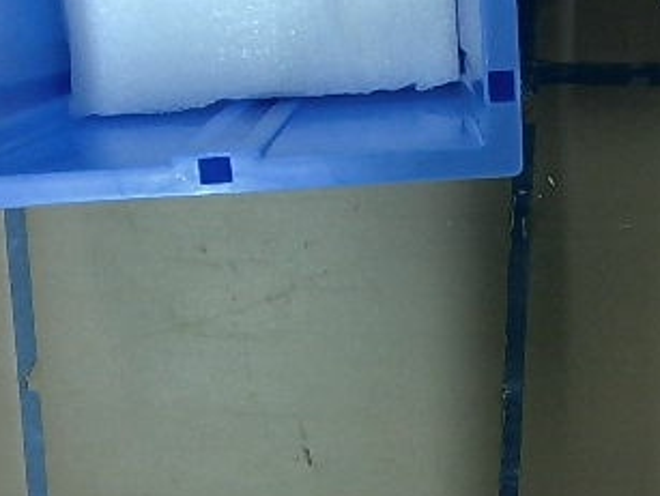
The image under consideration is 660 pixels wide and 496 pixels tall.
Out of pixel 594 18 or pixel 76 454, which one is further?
pixel 76 454

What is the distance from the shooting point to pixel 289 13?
41.9 cm

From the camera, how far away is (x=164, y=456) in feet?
1.69

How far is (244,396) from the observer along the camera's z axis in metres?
0.50

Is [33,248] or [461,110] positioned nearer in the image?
[461,110]

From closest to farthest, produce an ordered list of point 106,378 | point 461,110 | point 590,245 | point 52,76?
point 461,110 → point 52,76 → point 590,245 → point 106,378

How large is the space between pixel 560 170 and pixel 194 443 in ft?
0.75

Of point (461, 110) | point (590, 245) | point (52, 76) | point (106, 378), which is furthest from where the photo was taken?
point (106, 378)

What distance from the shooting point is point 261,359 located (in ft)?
1.63

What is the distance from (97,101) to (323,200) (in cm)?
11.2

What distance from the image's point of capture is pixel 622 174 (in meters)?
0.46

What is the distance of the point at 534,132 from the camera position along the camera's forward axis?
0.46 meters

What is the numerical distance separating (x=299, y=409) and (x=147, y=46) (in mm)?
193

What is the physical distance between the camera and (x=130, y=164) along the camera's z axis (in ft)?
1.11

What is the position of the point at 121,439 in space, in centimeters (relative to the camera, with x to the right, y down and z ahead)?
(-10.5, 9.7, 51.3)

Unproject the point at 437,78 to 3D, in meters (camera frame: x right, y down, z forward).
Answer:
(0.046, -0.073, 0.422)

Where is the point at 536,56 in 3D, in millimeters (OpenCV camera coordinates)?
(94, -88, 450)

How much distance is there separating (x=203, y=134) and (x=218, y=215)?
104 mm

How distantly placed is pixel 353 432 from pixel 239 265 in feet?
0.34

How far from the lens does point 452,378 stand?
49.4cm

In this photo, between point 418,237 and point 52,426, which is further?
point 52,426

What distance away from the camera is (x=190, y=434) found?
1.675 ft
